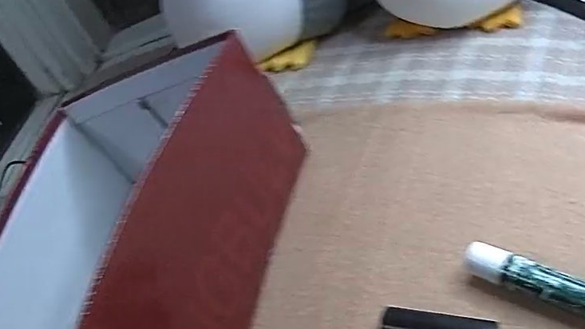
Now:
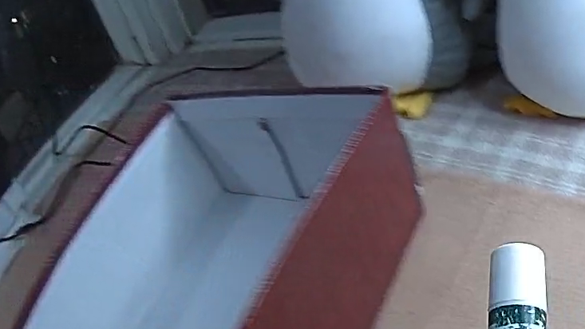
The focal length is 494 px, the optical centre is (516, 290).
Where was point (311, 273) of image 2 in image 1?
[170, 219]
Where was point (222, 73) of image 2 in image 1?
hidden
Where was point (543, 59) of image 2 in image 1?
out of view
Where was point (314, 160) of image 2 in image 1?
hidden
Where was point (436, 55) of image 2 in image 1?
[308, 1]
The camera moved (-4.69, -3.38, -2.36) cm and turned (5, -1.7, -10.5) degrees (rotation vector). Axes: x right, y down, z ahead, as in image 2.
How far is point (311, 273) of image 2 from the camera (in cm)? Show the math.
In image 1: (170, 219)
Lens distortion: too large to triangulate
Depth by eye ≈ 20.3 cm
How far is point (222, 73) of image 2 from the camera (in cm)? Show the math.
In image 1: hidden, so can't triangulate
Depth by eye ≈ 47.1 cm
